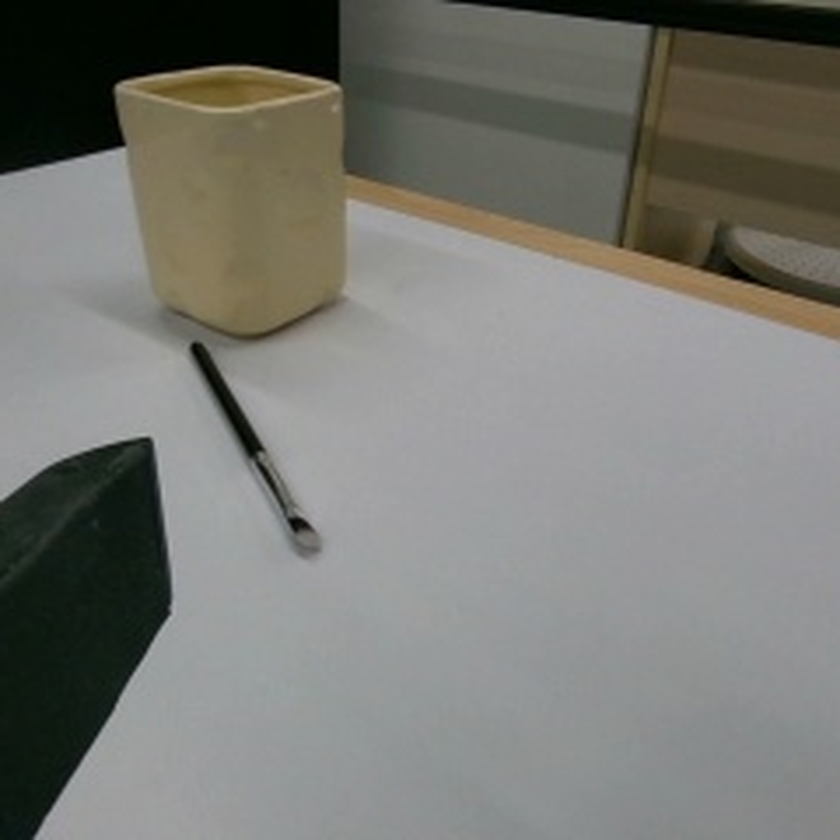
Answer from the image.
more distant: the pen or the cup: the cup
estimated width of the cup: 9.6cm
